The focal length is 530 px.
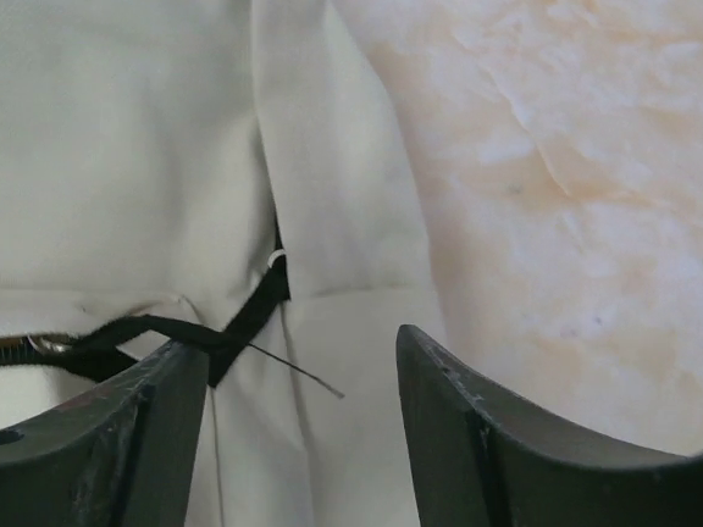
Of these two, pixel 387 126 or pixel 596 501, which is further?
pixel 387 126

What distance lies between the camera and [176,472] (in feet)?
0.36

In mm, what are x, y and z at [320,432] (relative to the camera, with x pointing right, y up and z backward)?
(-10, -54, -169)

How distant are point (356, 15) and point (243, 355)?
0.17 meters

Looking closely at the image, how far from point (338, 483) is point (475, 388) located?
0.09 m

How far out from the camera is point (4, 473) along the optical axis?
4.7cm

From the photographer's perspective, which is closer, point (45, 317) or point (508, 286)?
point (45, 317)

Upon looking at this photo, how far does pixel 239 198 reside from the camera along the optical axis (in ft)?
0.57

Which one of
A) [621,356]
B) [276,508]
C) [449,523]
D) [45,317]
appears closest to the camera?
[449,523]

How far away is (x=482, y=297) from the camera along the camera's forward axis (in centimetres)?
23.0

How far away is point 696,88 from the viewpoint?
0.25 meters

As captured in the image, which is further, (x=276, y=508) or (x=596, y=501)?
(x=276, y=508)

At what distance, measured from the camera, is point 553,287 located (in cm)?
23.2

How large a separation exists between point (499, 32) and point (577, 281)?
11.9 centimetres

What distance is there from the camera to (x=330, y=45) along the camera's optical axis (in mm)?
177

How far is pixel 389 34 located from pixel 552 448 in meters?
0.22

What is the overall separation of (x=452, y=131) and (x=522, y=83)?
0.04 meters

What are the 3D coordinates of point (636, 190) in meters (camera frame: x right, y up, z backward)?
(0.125, 0.032, -0.240)

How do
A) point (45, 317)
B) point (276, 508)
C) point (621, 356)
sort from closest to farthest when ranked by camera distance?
point (45, 317) < point (276, 508) < point (621, 356)

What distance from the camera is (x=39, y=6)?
0.14 meters

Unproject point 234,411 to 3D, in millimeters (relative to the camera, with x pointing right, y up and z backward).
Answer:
(-36, -46, -162)

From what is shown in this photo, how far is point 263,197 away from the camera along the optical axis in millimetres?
176

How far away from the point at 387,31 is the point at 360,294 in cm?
13.8
